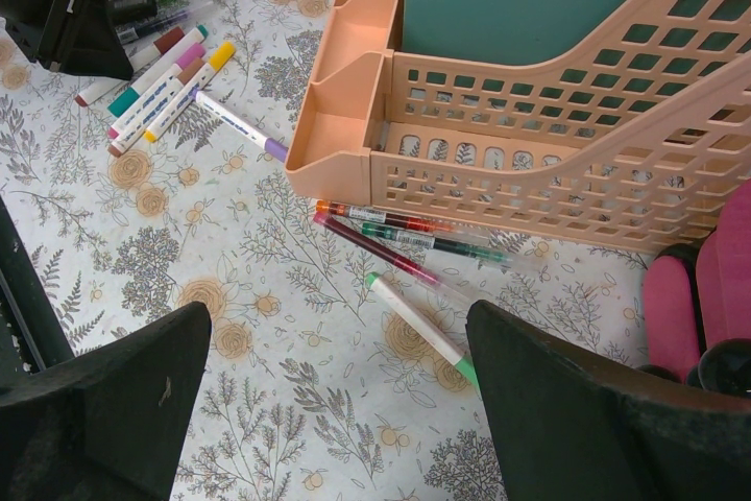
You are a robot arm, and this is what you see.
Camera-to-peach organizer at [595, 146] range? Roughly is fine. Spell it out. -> Twenty-three centimetres
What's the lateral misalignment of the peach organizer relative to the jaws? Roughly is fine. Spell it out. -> Thirteen centimetres right
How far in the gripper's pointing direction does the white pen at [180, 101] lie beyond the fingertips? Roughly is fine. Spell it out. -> Twenty-nine centimetres
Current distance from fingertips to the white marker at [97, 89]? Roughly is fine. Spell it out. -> Forty-one centimetres
